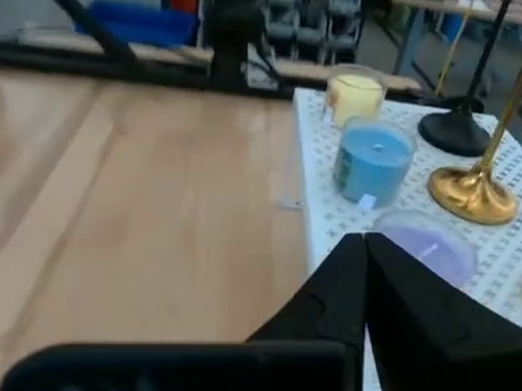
> Tell me the distance from the camera to the blue candle at (x=376, y=150).
11.6 inches
> Teleop here, how wide is the blue candle at (x=376, y=150) so I can set the jaws?
1.7 inches
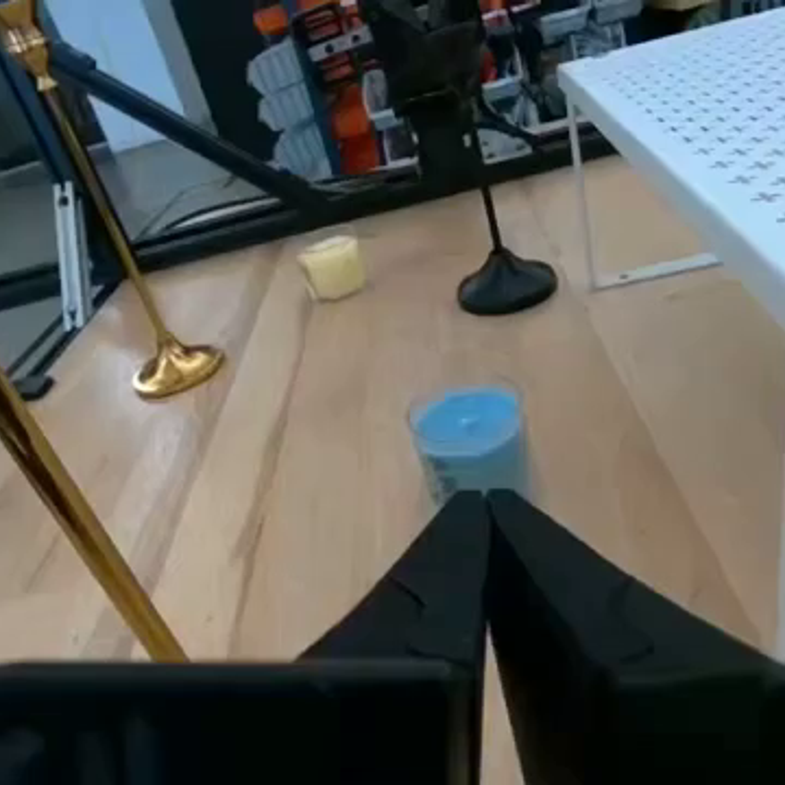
> Tell me the distance from the camera to the blue candle at (x=469, y=435).
11.8 inches
> Teleop here, how wide is the yellow candle at (x=330, y=260) so I can set the jaws?
1.7 inches
